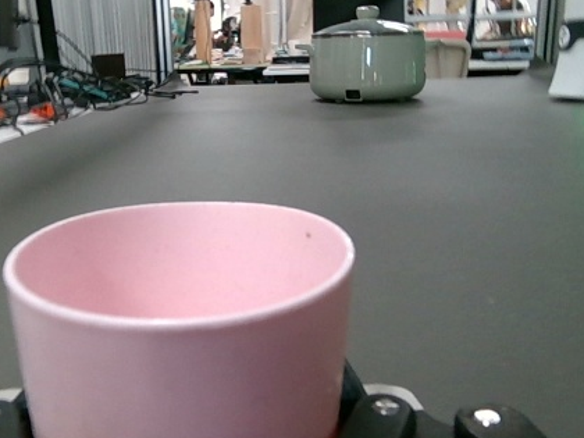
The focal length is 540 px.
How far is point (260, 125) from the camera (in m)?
0.85
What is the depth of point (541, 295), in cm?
26.3
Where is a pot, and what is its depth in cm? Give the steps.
Location: (369, 57)
Edge pixels: (309, 53), (424, 53)
Size in the image = 424 - 309 = 115 px
Physical size ≈ 23.3 cm
Depth = focal length · physical size / size in the image = 540 · 23.3 / 115 = 109.4 cm
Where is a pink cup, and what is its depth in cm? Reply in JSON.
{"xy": [181, 326], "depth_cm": 7.8}
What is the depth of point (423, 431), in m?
0.11
